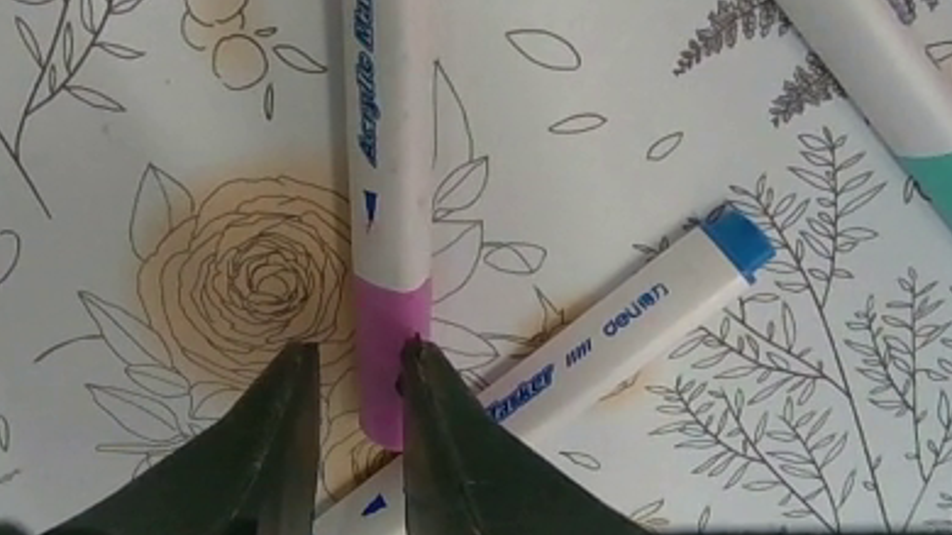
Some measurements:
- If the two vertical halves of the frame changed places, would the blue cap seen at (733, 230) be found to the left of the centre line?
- yes
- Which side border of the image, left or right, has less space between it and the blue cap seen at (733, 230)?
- right
